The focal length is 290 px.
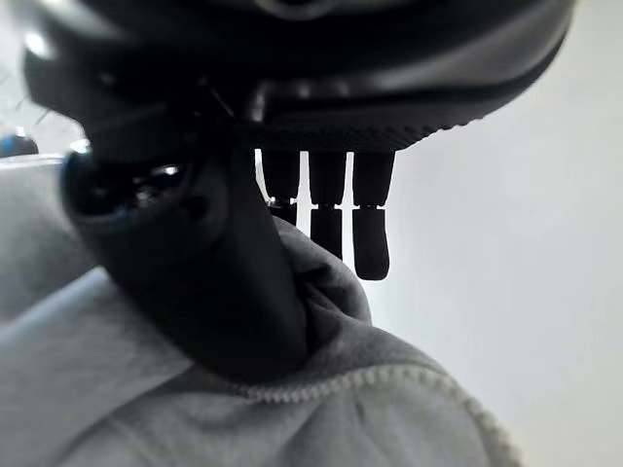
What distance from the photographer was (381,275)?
14.6 centimetres

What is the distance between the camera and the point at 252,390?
0.242 ft

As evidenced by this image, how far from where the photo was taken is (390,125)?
69mm

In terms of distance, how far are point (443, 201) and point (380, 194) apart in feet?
1.374

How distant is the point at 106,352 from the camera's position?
64 millimetres

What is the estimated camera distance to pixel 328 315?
0.285ft

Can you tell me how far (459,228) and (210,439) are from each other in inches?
20.24

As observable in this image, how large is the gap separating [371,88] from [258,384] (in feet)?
0.236

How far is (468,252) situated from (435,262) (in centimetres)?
5.3

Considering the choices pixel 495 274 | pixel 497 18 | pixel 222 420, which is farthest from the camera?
pixel 495 274

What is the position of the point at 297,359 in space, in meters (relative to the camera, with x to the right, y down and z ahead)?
(-0.004, 0.031, 0.079)

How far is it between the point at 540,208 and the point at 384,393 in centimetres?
51.6

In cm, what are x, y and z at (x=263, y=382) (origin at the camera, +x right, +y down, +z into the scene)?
(-1.2, 3.6, 7.7)

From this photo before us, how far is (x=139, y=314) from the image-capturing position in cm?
6.7

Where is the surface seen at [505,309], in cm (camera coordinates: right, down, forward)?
(30.9, 10.5, 47.0)

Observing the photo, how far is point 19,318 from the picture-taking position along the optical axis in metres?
0.064

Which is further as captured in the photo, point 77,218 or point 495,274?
point 495,274

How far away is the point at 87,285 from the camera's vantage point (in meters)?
0.066

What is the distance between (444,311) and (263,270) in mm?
512

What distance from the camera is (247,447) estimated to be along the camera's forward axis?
6.4 centimetres

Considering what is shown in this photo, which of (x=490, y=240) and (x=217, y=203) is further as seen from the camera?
(x=490, y=240)

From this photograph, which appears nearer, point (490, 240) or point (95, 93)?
point (95, 93)

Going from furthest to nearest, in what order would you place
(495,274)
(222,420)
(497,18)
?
(495,274) > (222,420) > (497,18)
